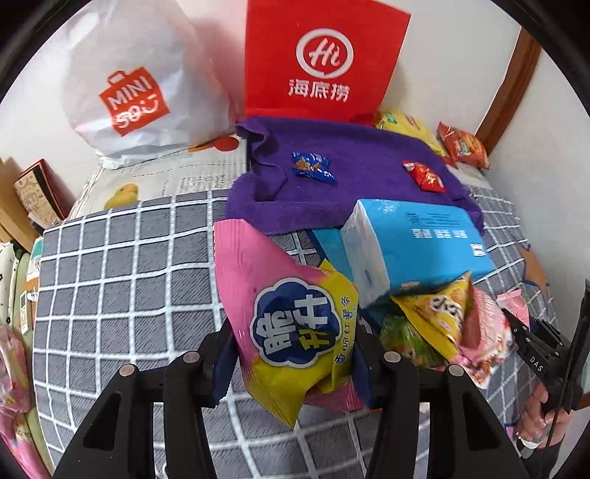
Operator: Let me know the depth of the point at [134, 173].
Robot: 26.7 cm
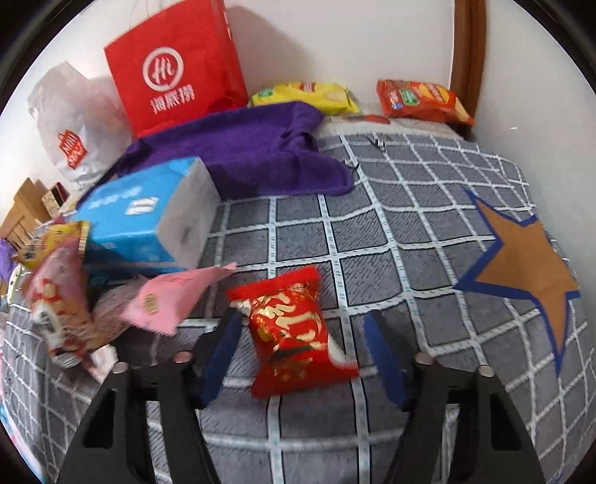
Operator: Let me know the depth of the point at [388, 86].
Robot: 32.7 cm
